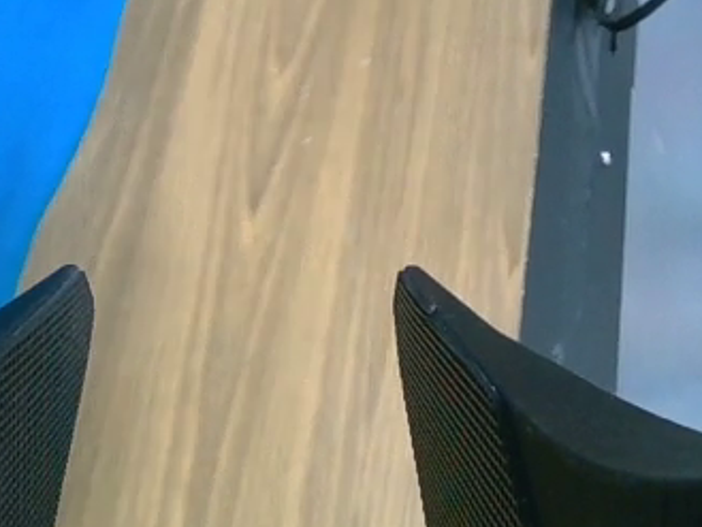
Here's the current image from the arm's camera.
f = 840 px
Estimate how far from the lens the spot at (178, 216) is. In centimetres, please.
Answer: roughly 21.0 centimetres
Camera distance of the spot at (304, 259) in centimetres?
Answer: roughly 25.4 centimetres
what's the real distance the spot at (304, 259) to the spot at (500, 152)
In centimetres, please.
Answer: roughly 15.2 centimetres
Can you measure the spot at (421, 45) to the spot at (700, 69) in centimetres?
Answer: roughly 47.7 centimetres
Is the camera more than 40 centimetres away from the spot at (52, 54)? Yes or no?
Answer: no
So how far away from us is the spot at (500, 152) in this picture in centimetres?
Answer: roughly 37.4 centimetres
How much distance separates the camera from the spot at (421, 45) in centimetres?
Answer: roughly 31.8 centimetres
